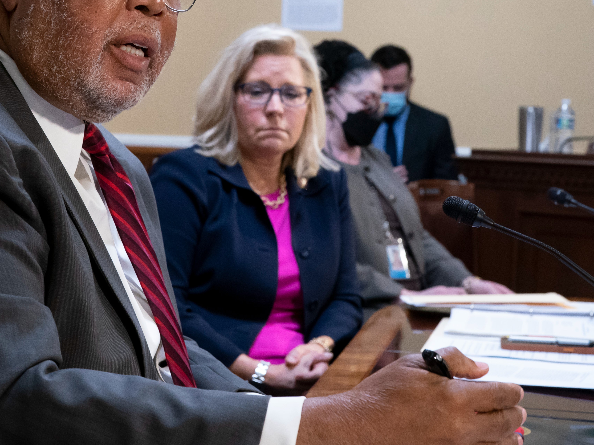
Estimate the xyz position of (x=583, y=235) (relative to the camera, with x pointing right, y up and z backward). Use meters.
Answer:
(1.17, -0.05, -3.34)

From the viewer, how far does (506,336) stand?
5.60 ft

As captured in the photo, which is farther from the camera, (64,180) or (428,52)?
(428,52)

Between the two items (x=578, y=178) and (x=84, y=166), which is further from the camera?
(x=578, y=178)

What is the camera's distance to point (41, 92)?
1106 mm

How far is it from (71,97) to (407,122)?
378 cm

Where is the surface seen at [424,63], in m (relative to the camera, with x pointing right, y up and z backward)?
(0.82, 1.03, -5.22)

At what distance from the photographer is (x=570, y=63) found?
16.5ft

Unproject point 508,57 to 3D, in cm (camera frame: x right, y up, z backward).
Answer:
(134, 104, -511)

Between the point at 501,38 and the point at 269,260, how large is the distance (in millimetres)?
3534

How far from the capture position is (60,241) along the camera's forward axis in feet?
3.06

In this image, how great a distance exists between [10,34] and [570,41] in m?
4.51

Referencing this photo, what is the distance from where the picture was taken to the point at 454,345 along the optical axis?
1.70 metres

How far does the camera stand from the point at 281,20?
533cm

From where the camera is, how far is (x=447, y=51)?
204 inches

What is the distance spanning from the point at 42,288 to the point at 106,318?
13 cm

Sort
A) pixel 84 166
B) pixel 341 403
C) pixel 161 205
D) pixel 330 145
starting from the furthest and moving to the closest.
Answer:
pixel 330 145, pixel 161 205, pixel 84 166, pixel 341 403

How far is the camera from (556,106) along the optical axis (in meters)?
5.08

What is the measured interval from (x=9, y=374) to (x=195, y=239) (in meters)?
1.32

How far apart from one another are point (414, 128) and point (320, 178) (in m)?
2.50

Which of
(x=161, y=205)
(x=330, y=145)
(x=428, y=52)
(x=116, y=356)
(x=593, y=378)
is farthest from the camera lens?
(x=428, y=52)

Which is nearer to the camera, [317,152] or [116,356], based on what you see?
[116,356]

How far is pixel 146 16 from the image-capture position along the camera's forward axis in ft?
3.73
